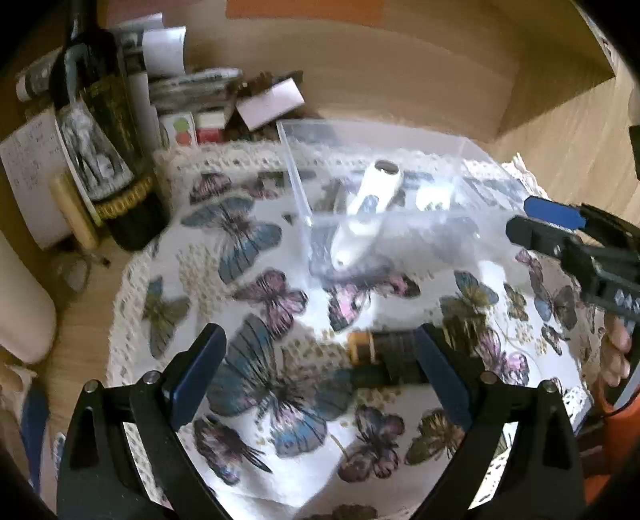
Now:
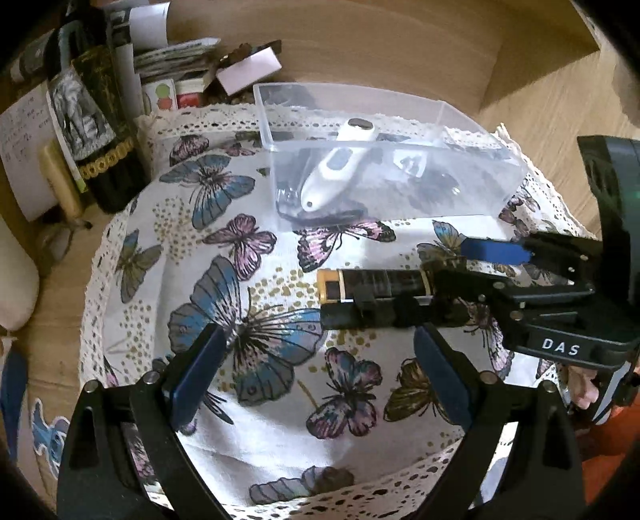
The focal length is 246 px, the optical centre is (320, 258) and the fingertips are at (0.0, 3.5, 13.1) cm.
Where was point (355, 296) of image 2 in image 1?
[384, 356]
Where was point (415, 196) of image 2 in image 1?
[438, 243]
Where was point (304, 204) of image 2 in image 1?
[334, 262]
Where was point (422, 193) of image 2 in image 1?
[444, 239]
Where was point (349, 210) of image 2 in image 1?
[377, 266]
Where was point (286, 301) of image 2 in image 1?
[318, 362]
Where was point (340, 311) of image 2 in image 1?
[369, 371]
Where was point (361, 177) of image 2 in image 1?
[386, 226]
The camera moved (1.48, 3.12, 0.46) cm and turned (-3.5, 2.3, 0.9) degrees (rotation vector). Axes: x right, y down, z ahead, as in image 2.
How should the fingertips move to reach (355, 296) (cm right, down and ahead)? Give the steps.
In image 1: (384, 356)
Lens distortion: too large to triangulate
Estimated depth ≈ 14.4 cm
Right of the camera = (x - centre x) · depth / focal length = (355 - 320) · 14.4 / 246 = 2.0 cm
Down from the camera = (y - centre y) · depth / focal length = (296 - 258) · 14.4 / 246 = 2.2 cm
From the fingertips = (right, down, depth) - fingertips = (2.0, 2.2, 14.4) - (0.0, 3.5, 13.1) = (2.0, -1.3, 1.3) cm
Is that point where the fingertips would close? no
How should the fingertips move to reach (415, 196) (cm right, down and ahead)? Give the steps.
In image 1: (438, 243)
Lens distortion: too large to triangulate
Estimated depth ≈ 18.1 cm
Right of the camera ≈ 7.6 cm
Down from the camera ≈ -4.9 cm
From the fingertips = (right, down, depth) - fingertips = (7.6, -4.9, 18.1) - (0.0, 3.5, 13.1) = (7.6, -8.4, 5.0) cm
Is that point where the fingertips would close? no
